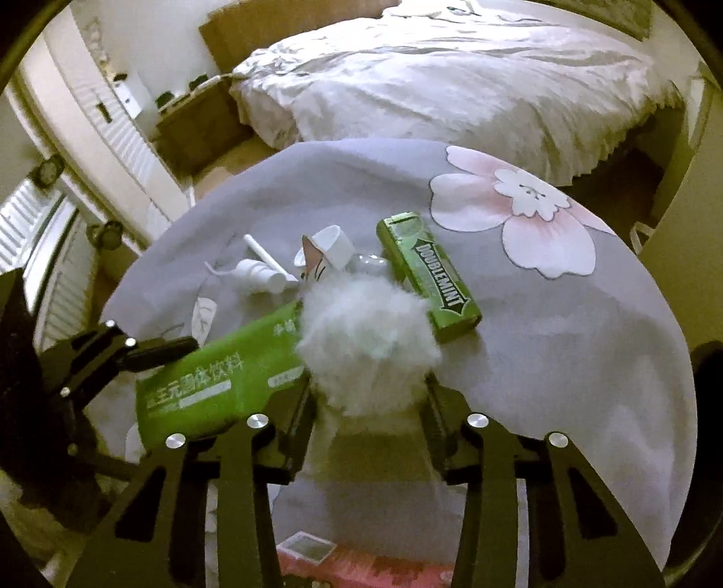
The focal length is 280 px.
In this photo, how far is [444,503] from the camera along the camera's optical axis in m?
0.108

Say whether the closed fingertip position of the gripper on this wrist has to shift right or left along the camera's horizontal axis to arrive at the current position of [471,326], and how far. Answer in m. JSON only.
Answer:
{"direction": "right", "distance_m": 0.056}

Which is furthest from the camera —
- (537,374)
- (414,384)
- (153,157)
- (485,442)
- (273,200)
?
(153,157)

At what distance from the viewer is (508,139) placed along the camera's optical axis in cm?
34.3

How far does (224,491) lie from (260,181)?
27.3 cm

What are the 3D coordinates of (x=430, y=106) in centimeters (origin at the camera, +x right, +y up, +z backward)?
(10.6, 31.0, -35.4)

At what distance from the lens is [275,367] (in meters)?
0.147

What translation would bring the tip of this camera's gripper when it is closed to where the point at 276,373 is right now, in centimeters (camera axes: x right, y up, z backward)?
(-4.9, -0.2, -1.6)

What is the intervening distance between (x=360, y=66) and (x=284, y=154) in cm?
78.0

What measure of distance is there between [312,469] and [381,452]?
4.0 cm

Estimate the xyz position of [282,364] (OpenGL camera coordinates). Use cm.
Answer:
(-4.5, -3.4, -14.7)

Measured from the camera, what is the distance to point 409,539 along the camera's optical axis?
0.102 meters

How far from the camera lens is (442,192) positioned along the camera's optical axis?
19.1 cm

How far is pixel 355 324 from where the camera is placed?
10.2 cm

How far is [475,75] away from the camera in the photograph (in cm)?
39.6

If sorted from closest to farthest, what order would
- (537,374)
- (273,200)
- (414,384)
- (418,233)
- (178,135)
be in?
(414,384)
(537,374)
(418,233)
(273,200)
(178,135)

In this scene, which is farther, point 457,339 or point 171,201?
point 171,201

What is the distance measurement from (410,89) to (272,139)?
2.754ft

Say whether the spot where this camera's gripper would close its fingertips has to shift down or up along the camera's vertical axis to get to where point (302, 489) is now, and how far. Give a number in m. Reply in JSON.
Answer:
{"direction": "down", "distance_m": 0.067}

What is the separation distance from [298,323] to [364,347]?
0.069 m

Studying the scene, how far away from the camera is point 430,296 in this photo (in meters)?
0.140

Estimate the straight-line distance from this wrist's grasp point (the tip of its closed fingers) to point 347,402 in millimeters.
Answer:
33

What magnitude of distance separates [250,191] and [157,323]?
0.157 metres

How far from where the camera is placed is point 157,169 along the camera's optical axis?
40.25 inches

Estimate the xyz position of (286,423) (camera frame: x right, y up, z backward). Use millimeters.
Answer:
(-24, -38, -80)

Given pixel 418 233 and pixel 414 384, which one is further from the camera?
pixel 418 233

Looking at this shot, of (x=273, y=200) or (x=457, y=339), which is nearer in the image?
(x=457, y=339)
